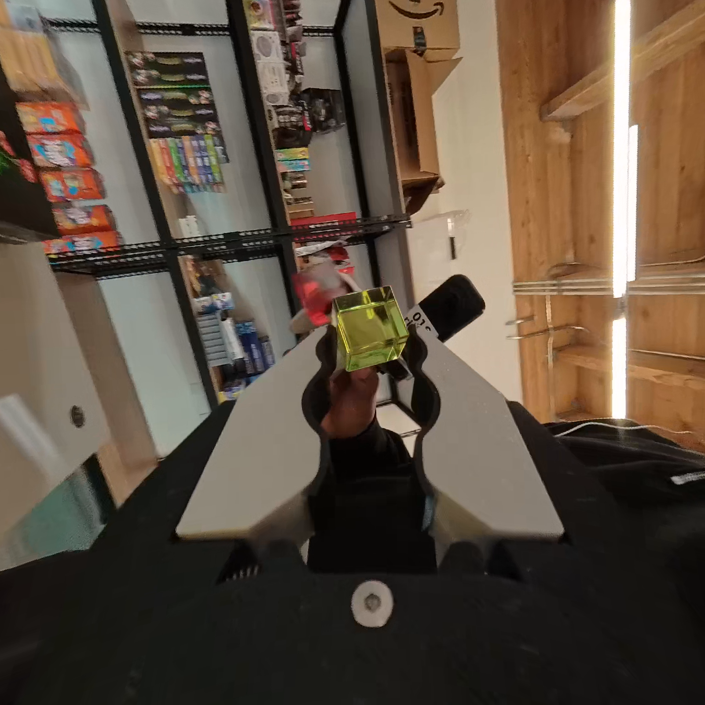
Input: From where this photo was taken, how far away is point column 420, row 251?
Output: I'd say 204.1 cm.
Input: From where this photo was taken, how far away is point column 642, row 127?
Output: I'd say 216.9 cm.
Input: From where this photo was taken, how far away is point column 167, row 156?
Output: I'd say 168.0 cm.
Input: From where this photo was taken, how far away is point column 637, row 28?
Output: I'd say 210.5 cm.
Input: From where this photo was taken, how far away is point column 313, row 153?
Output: I'd say 232.5 cm.
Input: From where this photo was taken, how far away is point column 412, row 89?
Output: I'd say 182.3 cm.
